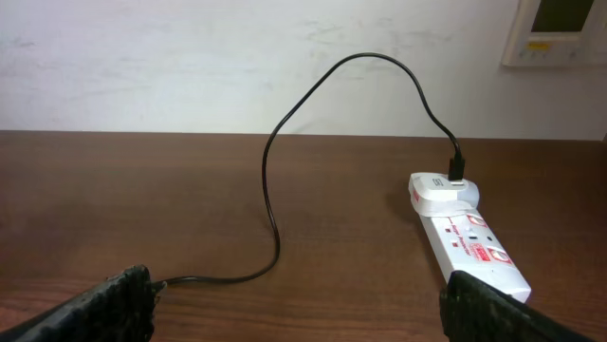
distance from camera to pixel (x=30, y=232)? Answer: 14.6 inches.
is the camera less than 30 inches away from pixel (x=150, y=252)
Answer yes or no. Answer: Yes.
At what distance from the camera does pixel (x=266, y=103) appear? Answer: 23.5 inches.
